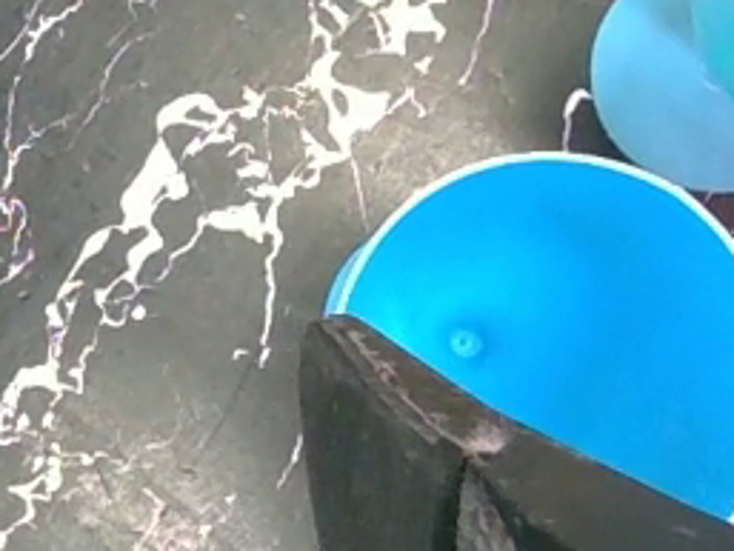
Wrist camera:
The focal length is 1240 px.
* **range to the point at x=515, y=241 (m):** 0.30
* **the point at x=289, y=201 range from camera (m):** 0.41
* **relative depth the point at x=281, y=226 wrt the point at x=589, y=364 (m):** 0.08
* **real distance the point at x=589, y=364 to the point at x=124, y=167 (m):** 0.17
* **range to the point at x=124, y=167 (m):** 0.41
